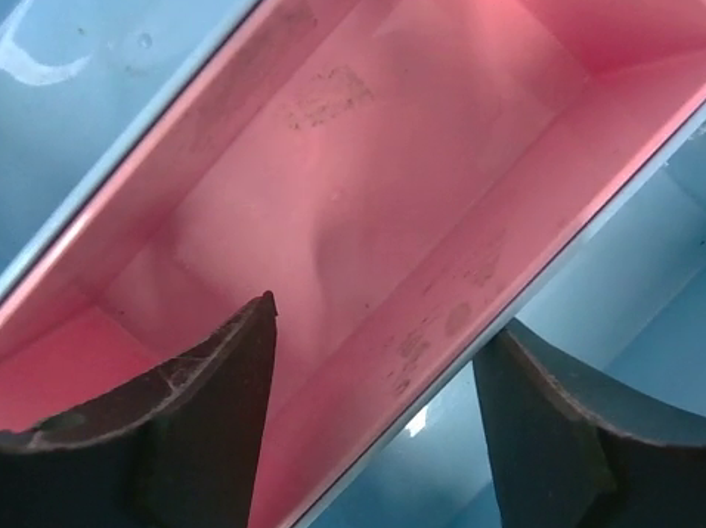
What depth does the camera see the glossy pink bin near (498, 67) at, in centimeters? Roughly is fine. 16 centimeters
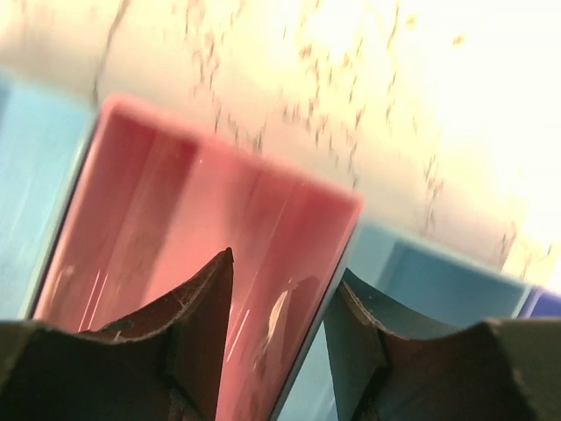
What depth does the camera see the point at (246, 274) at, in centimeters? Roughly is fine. 17 centimeters
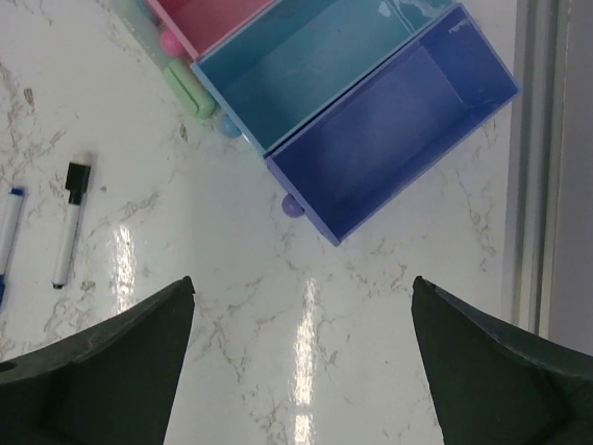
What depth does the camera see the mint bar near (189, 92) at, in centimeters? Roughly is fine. 33 centimeters
